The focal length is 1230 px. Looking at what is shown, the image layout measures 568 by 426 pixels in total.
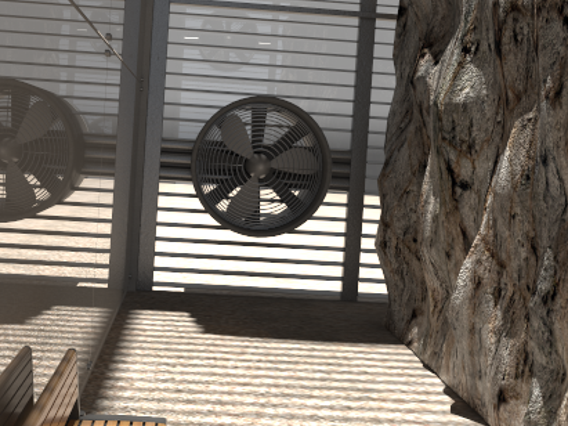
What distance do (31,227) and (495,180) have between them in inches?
172

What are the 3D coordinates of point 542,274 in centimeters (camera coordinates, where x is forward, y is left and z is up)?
(758, -160, -38)

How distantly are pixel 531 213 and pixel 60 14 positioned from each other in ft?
11.9

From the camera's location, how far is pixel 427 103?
1141 centimetres

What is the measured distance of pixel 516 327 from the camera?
324 inches

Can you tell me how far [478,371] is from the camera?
8893mm

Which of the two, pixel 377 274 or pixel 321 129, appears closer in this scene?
pixel 321 129

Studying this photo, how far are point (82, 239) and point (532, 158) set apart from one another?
2.97 metres

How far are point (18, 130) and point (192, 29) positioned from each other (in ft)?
34.7

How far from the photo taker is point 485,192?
9256 mm

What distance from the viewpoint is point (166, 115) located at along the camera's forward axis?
15242 millimetres

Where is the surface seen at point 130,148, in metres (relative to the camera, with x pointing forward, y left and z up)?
(13.14, 1.64, 0.69)

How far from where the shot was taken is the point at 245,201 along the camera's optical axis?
14.4 meters

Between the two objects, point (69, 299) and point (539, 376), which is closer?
point (69, 299)

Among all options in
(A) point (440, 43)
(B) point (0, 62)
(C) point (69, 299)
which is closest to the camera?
(B) point (0, 62)

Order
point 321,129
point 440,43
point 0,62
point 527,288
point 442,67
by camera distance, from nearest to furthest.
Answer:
point 0,62, point 527,288, point 442,67, point 440,43, point 321,129

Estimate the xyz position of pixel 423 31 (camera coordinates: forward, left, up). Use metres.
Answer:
(12.82, -1.47, 1.91)

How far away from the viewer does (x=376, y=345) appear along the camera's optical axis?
39.4 feet

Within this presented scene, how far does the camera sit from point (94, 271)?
29.5 ft

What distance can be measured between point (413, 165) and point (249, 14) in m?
4.00

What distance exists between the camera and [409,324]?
12253 millimetres

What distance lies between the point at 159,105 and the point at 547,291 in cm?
842

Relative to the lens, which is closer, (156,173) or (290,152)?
(290,152)
